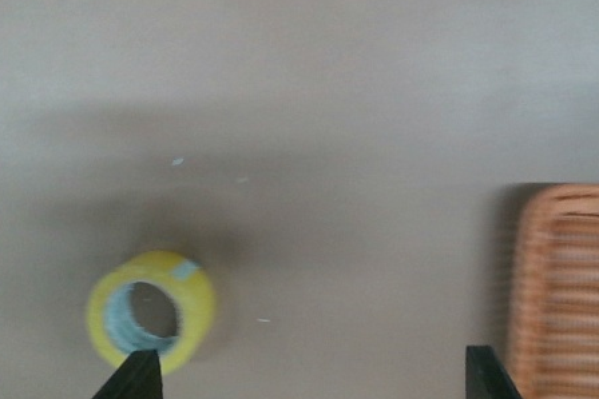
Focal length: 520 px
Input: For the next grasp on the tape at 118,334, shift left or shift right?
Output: left
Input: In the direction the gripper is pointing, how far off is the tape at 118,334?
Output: approximately 30.9 centimeters
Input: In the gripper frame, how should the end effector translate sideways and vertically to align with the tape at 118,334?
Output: 20.3 centimeters to the left, 13.3 centimeters down
